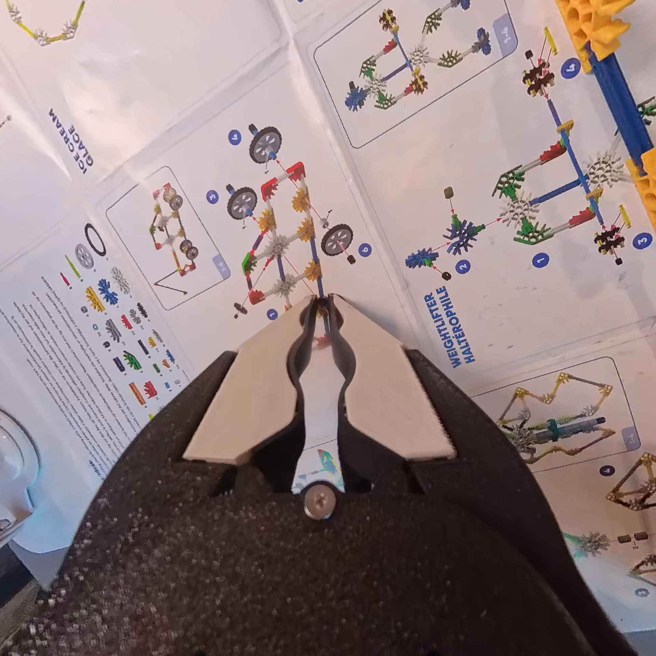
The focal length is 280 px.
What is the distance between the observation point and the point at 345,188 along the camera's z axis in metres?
0.138

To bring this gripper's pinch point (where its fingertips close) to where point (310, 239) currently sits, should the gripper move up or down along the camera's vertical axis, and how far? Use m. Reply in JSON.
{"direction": "up", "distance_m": 0.033}

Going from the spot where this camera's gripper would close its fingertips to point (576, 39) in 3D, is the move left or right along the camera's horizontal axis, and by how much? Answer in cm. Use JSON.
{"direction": "right", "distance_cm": 9.6}

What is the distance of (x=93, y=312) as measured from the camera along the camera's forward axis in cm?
18.8

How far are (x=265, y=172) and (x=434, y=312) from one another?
0.114m

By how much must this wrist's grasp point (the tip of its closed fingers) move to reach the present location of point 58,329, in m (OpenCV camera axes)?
(-0.192, 0.016, 0.043)

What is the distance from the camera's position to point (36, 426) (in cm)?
22.6

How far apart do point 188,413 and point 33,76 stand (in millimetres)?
215

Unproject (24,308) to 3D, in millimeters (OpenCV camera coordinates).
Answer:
(-215, -14, 196)

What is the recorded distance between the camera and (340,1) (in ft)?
0.388

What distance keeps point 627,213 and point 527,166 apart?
0.047 metres

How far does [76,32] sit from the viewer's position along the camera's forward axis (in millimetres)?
140

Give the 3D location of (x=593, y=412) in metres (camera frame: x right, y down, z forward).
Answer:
(0.137, 0.044, 0.142)

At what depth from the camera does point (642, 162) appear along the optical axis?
10.9 centimetres

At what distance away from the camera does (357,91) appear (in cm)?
12.6

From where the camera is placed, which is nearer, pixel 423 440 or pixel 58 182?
pixel 423 440

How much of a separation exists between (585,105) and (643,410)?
145 millimetres

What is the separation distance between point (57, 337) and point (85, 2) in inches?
7.61

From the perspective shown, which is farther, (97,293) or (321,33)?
(97,293)

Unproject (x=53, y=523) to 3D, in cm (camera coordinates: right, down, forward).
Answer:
(-25.5, 18.2, 25.6)

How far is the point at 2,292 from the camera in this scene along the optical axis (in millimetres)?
195

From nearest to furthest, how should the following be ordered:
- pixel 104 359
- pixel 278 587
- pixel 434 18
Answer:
pixel 278 587 → pixel 434 18 → pixel 104 359

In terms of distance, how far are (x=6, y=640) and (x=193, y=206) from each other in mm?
2591

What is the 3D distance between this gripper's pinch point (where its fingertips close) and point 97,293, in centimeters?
15.7

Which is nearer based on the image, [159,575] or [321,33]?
[159,575]

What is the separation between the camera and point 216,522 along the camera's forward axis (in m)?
0.049

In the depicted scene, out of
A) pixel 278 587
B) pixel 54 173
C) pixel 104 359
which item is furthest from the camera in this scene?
pixel 104 359
